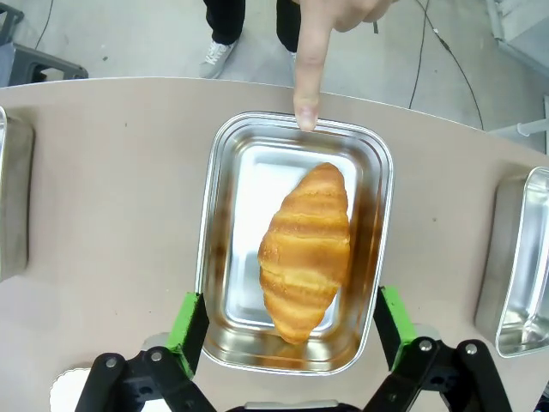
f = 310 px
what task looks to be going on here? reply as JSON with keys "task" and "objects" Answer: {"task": "food pick-and-place with a two-finger gripper", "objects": ["croissant", "metal tray"]}
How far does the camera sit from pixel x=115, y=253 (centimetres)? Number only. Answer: 26.4
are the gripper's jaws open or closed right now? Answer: The gripper's jaws are open.
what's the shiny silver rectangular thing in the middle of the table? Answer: It's a metal tray.
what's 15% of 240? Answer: 36
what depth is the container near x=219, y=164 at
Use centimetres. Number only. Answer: 21.1
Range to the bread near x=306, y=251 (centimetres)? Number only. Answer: 21.7
